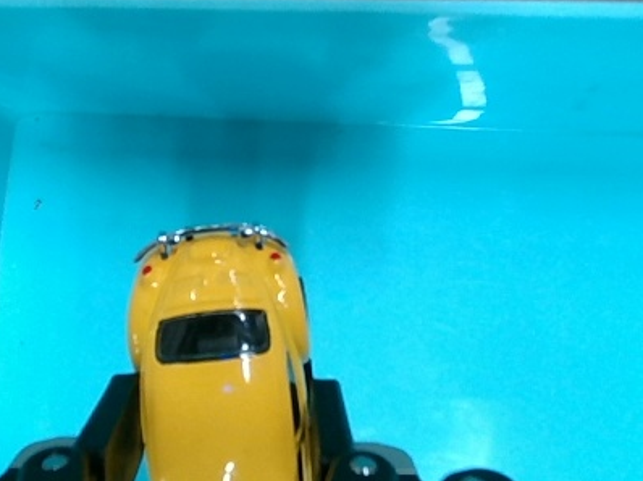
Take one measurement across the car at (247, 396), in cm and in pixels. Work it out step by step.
Actual size: about 3.9 cm
Edges: (141, 401), (309, 394)
Size in pixels = sqrt((309 - 141)^2 + (401 - 394)^2) = 168 px
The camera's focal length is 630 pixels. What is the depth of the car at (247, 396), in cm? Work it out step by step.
Depth = focal length * actual size / size in pixels = 630 * 3.9 / 168 = 14.6 cm
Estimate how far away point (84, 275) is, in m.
0.27
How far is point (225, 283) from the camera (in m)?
0.15
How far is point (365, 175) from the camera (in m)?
0.27
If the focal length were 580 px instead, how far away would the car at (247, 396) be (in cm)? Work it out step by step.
Depth = focal length * actual size / size in pixels = 580 * 3.9 / 168 = 13.5 cm
